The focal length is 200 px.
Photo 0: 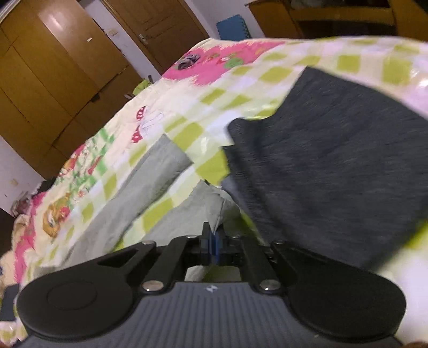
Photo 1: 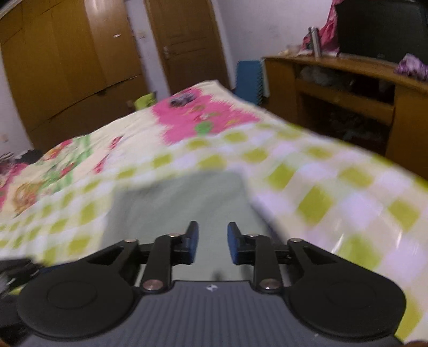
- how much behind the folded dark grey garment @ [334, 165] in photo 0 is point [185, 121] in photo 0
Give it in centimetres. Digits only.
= 27.3
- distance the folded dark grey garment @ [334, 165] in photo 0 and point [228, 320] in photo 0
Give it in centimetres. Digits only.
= 15.8
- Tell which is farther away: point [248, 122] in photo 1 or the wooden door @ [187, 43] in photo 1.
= wooden door @ [187, 43] in photo 1
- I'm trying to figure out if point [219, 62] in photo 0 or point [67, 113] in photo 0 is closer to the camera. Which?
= point [219, 62] in photo 0
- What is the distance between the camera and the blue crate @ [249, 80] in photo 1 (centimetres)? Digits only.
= 219.2
